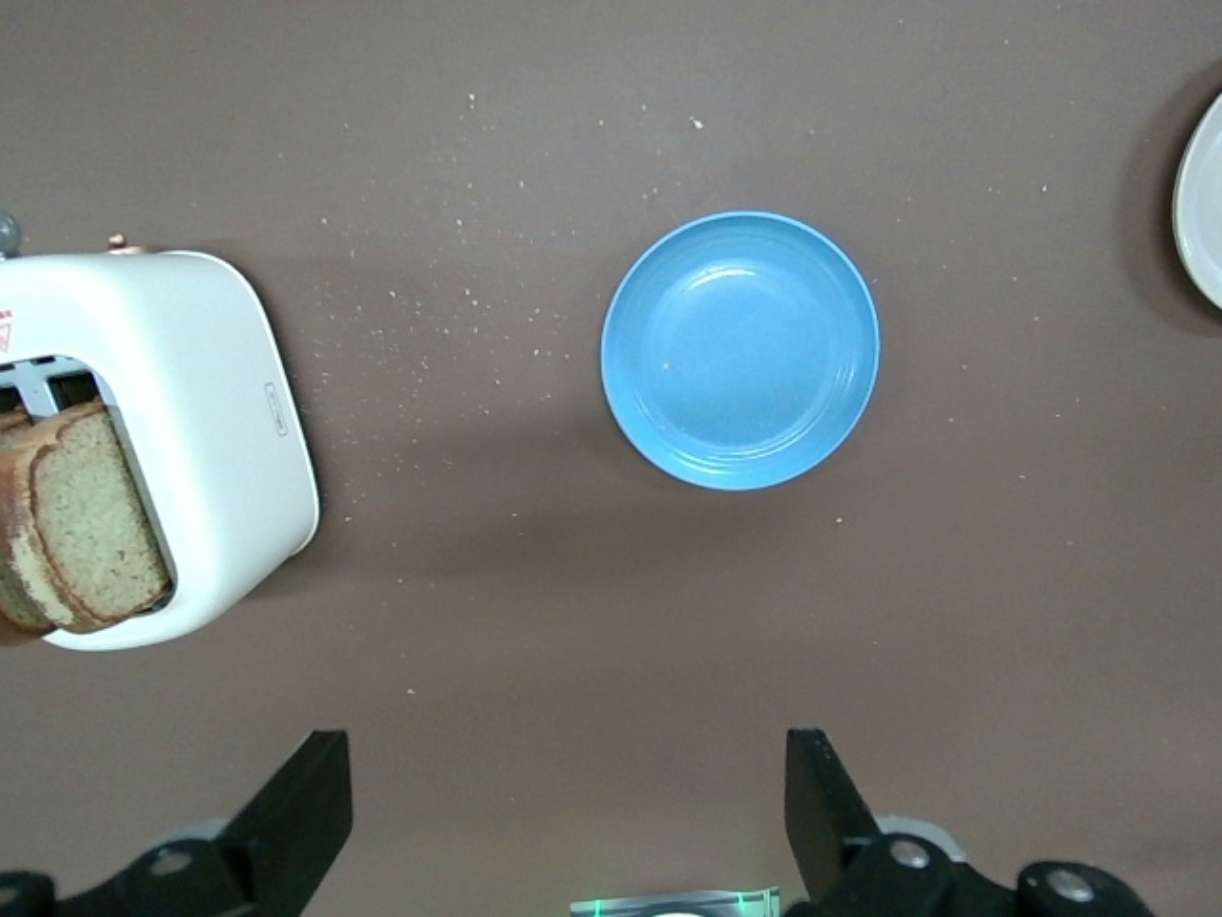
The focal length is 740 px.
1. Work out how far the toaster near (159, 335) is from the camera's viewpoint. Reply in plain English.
The toaster near (159, 335) appears at a camera distance of 39.7 centimetres.
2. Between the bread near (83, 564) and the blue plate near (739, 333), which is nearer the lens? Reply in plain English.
The blue plate near (739, 333) and the bread near (83, 564) differ in depth, and the closer of them is the bread.
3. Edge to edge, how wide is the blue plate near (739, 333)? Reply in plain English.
The width of the blue plate near (739, 333) is 19.6 centimetres.
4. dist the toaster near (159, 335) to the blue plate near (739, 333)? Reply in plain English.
The toaster near (159, 335) and the blue plate near (739, 333) sit about 36.6 centimetres from each other.
